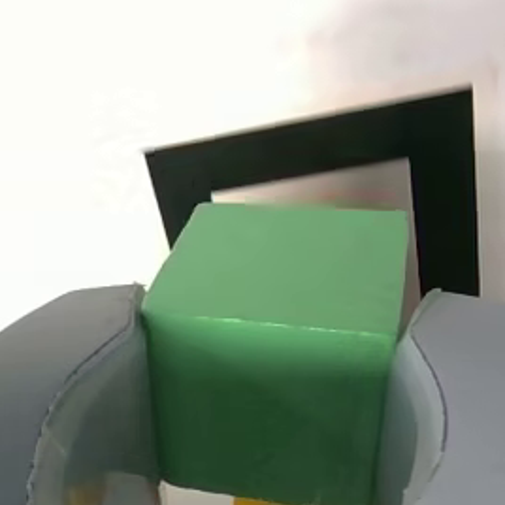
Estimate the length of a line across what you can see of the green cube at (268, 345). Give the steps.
True size ≈ 5.0 cm
Opposite edges: (253, 498), (282, 206)
Apparent size = √((282 − 253)² + (498 − 206)²) = 293 px
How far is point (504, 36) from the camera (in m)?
0.195
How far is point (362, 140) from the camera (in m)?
0.218
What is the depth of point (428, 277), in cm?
23.8
